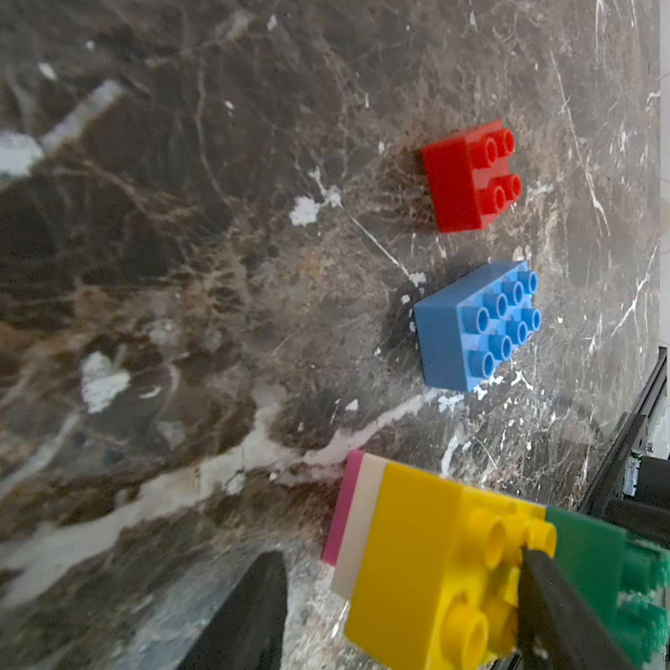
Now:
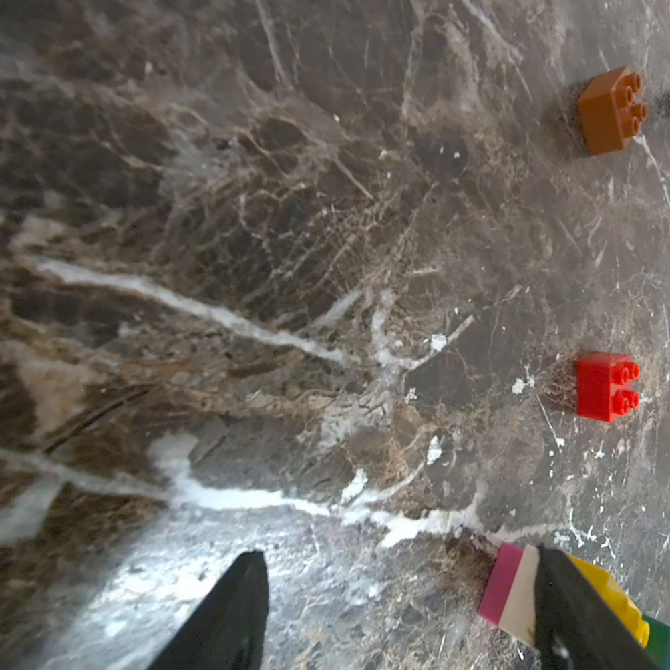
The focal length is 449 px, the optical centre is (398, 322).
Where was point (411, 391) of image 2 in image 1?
out of view
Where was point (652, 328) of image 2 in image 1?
[539, 88]
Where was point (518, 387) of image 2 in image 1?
[304, 213]
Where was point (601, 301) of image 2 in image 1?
[447, 47]
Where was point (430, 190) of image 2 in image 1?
out of view
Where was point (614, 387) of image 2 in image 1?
[479, 175]
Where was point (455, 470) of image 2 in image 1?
[185, 394]
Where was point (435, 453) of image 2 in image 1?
[116, 385]
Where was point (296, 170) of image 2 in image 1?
out of view
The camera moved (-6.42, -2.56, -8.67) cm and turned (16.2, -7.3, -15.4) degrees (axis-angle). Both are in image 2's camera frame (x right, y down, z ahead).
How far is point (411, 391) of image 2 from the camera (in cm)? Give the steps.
Same point in image 1: out of view, so can't triangulate
Depth by eye ≈ 16.6 cm
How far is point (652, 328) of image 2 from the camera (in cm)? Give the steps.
Same point in image 1: (539, 88)
Lens distortion: small, but non-square pixels can throw off triangulation
Depth by eye ≈ 35.0 cm
